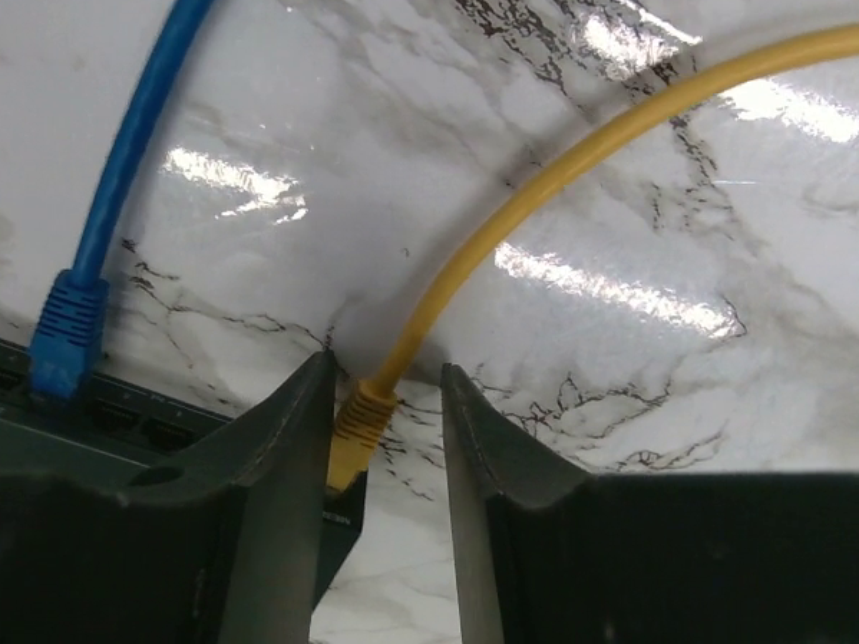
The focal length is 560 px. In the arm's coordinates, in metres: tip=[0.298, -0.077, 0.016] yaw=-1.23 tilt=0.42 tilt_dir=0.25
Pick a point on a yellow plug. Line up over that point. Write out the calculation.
Yellow plug: pixel (364, 415)
Going straight down, the gripper lands at: (394, 377)
Gap right in the picture ≈ -0.008 m
Gap up in the picture ≈ -0.010 m
Picture right, in the arm's axes = (cos(yaw), sin(yaw)) = (cos(-1.23), sin(-1.23)) = (0.334, -0.942)
Picture up, in the arm's axes = (-sin(yaw), cos(yaw)) = (0.942, 0.334)
Move = gap right × picture right + gap up × picture up = -0.008 × (0.334, -0.942) + (-0.010) × (0.942, 0.334) = (-0.012, 0.004) m
Target = tip + move = (0.298, -0.077) + (-0.012, 0.004) = (0.286, -0.073) m
Length of the move = √((-0.012)² + 0.004²) = 0.013 m
Lined up already (within 0.02 m)? 0.013 < 0.02, so yes
